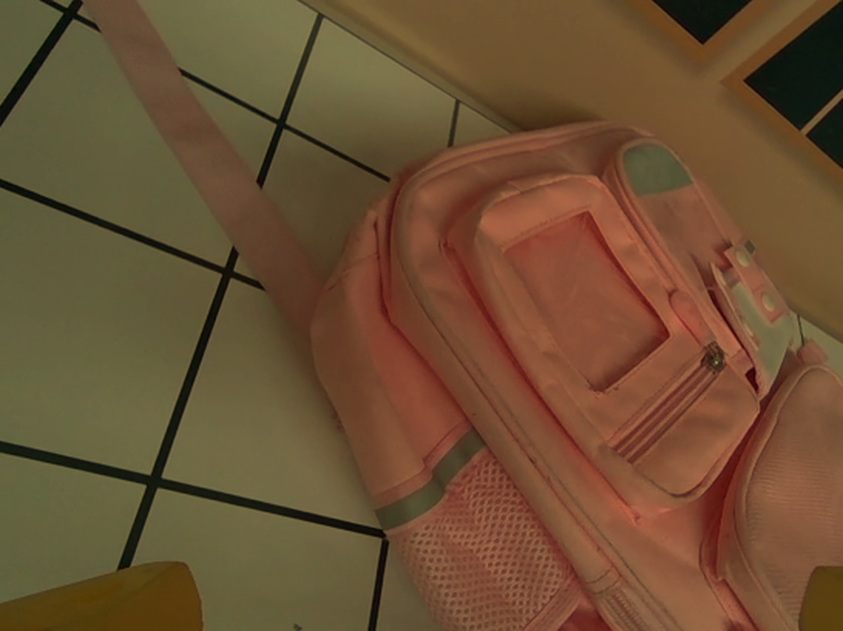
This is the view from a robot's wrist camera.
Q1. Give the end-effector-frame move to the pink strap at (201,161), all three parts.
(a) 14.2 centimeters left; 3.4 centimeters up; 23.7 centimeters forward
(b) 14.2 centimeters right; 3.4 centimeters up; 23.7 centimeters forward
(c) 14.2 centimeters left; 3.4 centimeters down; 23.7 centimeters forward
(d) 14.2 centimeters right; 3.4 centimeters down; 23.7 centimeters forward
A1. (a) 14.2 centimeters left; 3.4 centimeters up; 23.7 centimeters forward

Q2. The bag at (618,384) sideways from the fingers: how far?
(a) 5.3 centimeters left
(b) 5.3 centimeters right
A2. (b) 5.3 centimeters right

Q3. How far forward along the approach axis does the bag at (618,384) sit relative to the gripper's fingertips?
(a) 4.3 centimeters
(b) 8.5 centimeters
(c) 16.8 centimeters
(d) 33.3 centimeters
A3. (c) 16.8 centimeters

